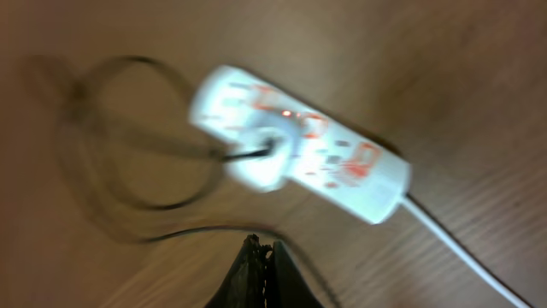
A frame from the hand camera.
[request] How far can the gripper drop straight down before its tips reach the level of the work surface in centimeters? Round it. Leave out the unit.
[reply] 20
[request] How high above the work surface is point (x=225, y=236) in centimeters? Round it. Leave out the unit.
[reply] 0
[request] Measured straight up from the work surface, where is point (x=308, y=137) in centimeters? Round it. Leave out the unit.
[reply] 3
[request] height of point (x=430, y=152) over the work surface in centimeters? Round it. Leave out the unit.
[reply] 0
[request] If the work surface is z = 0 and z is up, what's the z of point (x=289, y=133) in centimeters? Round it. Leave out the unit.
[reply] 6
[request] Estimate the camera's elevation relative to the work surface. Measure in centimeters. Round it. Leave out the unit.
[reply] 28
